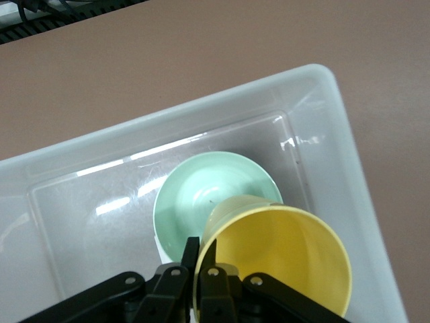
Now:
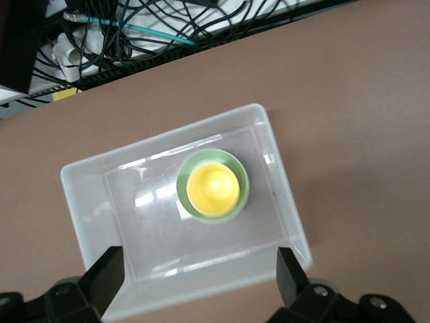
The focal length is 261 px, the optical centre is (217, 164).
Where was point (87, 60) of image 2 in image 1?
out of view
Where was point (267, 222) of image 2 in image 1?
hidden
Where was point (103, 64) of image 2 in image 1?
[27, 1]
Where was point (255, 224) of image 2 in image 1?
hidden
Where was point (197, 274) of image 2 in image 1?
out of view
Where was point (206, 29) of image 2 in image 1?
out of view
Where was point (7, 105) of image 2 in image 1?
out of view
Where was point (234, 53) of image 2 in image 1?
out of view
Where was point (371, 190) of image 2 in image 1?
out of view
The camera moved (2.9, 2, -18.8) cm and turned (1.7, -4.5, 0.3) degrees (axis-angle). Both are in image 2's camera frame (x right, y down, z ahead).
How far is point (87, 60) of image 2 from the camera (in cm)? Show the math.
Match in image 1: out of view, so can't triangulate
Depth by eye ≈ 50.6 cm
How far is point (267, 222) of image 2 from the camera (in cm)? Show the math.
Match in image 1: hidden, so can't triangulate
Depth by eye ≈ 46.0 cm
